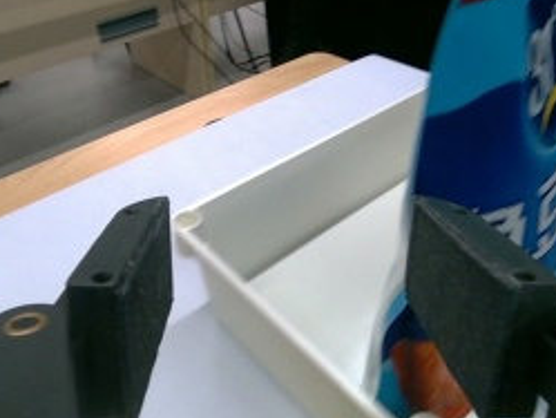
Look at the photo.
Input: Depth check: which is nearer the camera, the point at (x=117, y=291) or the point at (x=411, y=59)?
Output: The point at (x=117, y=291)
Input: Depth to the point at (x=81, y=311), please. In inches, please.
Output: 2.9 in
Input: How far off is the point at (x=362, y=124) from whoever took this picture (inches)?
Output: 15.3 in
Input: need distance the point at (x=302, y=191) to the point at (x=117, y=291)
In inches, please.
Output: 11.8 in
